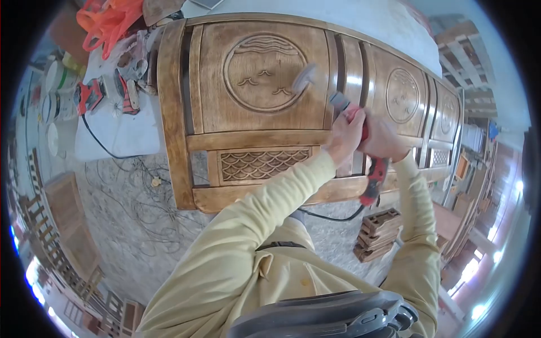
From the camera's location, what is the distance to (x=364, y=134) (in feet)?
1.141

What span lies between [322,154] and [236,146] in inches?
10.26

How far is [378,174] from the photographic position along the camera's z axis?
0.368m

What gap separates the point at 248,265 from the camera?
19.9 cm

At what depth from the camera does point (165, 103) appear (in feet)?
1.245

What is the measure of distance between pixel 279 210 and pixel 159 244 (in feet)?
5.341

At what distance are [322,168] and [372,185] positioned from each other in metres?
0.158

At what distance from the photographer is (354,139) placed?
33.6 centimetres

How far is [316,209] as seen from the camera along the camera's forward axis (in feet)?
4.878

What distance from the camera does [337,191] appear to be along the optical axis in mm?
570

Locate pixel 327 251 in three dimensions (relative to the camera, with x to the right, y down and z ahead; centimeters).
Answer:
(59.9, 87.3, 165.3)

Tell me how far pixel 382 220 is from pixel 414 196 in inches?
63.99

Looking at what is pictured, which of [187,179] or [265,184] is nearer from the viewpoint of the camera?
[265,184]

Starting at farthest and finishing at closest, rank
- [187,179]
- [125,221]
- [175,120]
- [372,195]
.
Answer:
[125,221], [187,179], [175,120], [372,195]

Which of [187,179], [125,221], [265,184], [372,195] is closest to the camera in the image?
[265,184]

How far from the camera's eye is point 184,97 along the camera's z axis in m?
0.409

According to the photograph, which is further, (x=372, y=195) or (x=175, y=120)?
(x=175, y=120)

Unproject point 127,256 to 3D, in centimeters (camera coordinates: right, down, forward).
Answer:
(-165.8, 99.2, 128.4)

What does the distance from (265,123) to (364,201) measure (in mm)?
335

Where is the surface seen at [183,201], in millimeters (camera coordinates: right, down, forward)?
(-276, 99, 485)

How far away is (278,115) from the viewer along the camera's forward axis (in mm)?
473

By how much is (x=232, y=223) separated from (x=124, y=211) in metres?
1.610
